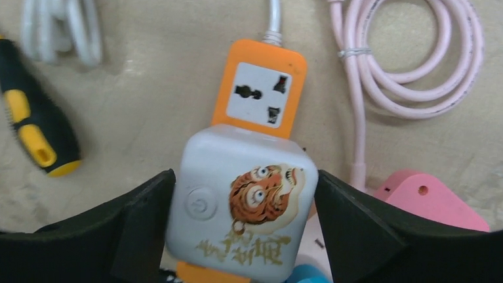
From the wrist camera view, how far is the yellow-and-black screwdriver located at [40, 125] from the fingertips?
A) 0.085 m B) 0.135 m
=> B)
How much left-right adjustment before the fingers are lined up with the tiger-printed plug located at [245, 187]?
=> right 0.001 m
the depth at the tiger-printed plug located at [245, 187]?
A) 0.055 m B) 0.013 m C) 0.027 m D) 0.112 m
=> D)
